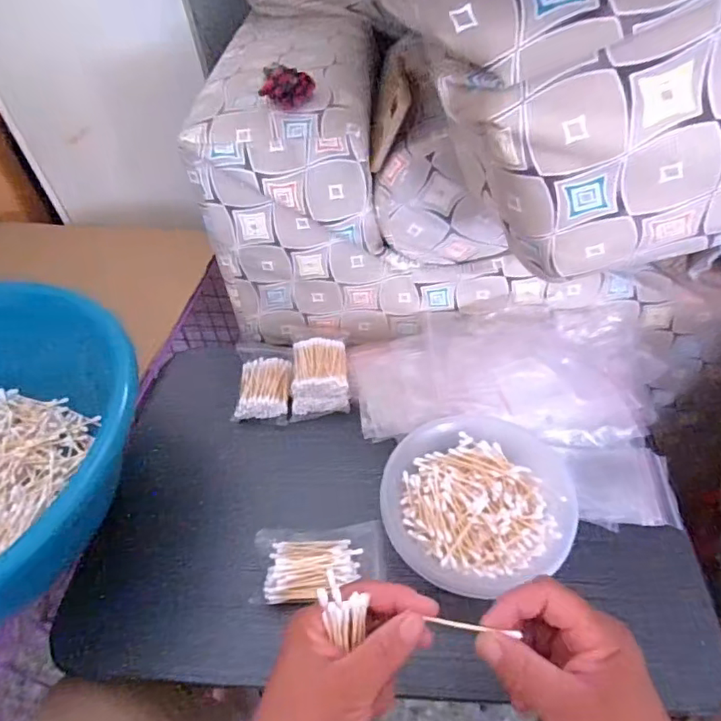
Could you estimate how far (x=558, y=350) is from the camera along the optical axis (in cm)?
57.9

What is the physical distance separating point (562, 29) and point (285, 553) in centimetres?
45.5

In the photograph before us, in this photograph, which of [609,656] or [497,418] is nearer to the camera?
[609,656]

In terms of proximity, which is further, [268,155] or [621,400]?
[621,400]

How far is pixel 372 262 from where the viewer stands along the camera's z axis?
23.30 inches

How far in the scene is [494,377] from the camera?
1.863 ft

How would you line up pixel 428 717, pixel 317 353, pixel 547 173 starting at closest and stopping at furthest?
1. pixel 547 173
2. pixel 317 353
3. pixel 428 717

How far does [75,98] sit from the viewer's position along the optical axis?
778mm

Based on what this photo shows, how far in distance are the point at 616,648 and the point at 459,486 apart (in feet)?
0.678

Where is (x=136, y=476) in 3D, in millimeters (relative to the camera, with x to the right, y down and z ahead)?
(-238, 123, 561)

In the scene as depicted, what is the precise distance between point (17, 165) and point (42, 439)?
2.162 ft

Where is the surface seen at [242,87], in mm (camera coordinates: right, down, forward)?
(-122, -282, 539)

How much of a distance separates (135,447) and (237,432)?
0.112 m

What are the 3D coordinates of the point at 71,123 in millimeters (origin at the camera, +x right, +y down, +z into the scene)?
(-440, -361, 796)

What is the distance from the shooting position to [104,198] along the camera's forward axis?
0.906 meters

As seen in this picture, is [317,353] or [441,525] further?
[317,353]

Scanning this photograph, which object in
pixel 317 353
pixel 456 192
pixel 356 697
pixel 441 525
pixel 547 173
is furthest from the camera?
pixel 317 353

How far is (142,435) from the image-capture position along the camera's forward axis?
602 mm

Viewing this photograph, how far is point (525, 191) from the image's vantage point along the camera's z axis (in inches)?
14.62

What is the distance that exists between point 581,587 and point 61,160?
0.929 metres

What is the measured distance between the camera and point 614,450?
21.56 inches

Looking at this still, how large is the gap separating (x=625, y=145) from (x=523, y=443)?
0.939ft

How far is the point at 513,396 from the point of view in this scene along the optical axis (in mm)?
552
